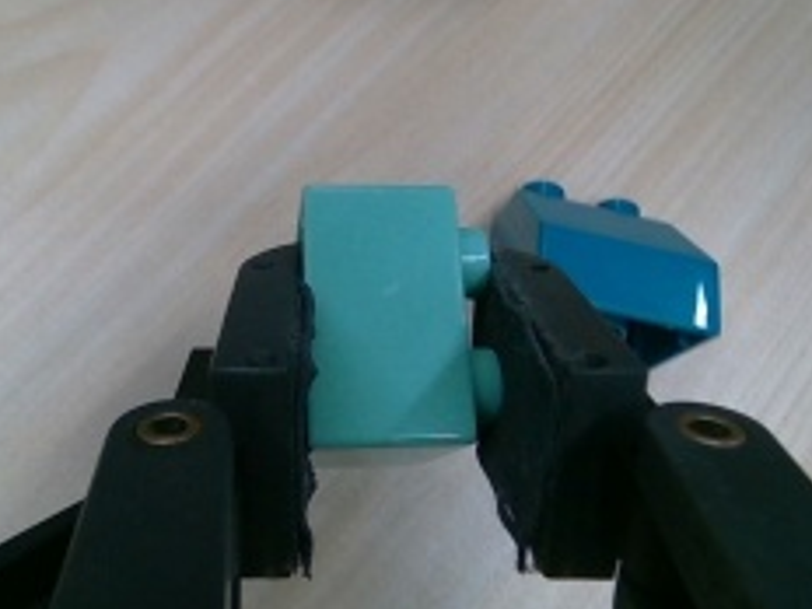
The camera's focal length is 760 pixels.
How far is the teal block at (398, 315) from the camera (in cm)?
10.0
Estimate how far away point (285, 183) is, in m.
0.160
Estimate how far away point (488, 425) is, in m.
0.095
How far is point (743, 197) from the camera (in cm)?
17.3
